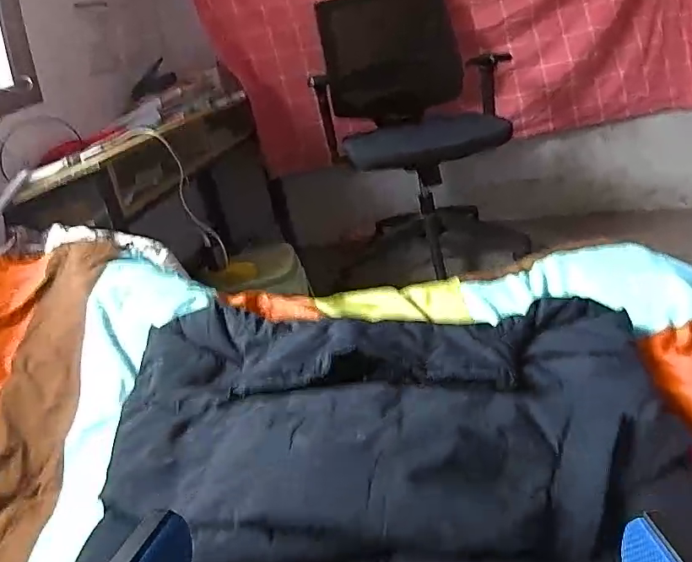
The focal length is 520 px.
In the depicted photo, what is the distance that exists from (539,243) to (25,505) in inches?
66.45

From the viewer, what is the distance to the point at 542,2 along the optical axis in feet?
5.151

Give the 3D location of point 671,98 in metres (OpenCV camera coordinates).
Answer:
(1.194, -0.757, 1.623)

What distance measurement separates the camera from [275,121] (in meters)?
1.865

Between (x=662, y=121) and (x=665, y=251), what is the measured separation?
21.66 inches

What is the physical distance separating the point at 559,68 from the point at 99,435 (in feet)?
5.894

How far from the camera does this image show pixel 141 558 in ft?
0.272

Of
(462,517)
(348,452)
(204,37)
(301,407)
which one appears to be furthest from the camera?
(204,37)

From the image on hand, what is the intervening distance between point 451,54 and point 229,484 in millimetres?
1618

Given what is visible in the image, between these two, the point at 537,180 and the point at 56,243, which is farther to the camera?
the point at 537,180

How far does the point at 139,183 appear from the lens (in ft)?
3.694

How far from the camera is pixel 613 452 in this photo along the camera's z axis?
0.994 ft

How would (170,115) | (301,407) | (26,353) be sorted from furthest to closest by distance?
(170,115) > (26,353) > (301,407)

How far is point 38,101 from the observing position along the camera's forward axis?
123.2 cm

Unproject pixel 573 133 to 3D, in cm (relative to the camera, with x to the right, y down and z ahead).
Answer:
(82.9, -58.3, 177.9)

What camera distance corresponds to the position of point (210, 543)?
321 mm

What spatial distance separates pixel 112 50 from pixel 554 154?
164.8 centimetres

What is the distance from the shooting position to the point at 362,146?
1481mm

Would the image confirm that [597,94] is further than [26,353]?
Yes

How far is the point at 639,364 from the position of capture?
1.252 feet

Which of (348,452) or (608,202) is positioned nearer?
(348,452)

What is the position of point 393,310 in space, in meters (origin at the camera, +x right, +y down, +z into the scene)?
(0.061, 0.037, 0.665)

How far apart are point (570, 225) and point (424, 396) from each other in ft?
5.492
